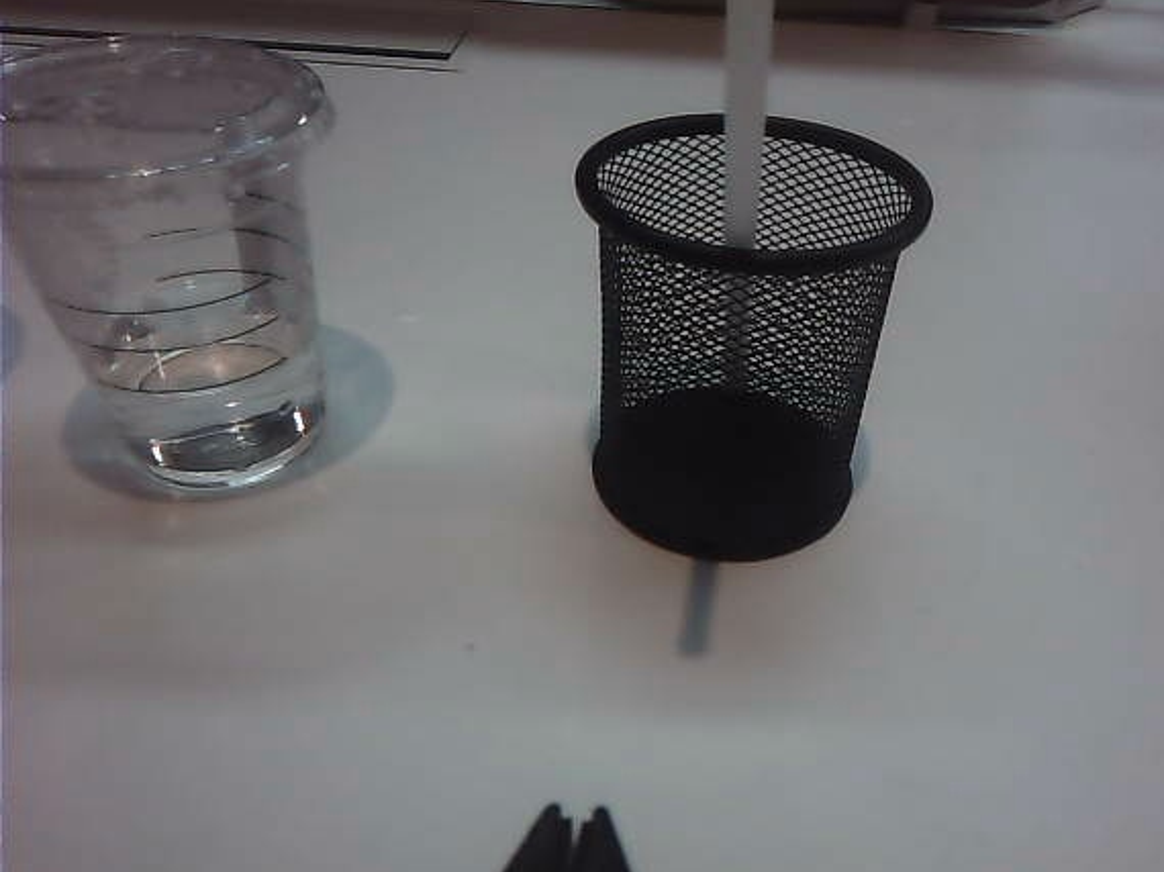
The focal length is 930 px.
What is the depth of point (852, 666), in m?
0.244
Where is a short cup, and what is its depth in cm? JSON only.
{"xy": [182, 264], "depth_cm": 23.0}
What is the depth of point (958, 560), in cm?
27.5
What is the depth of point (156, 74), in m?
0.238
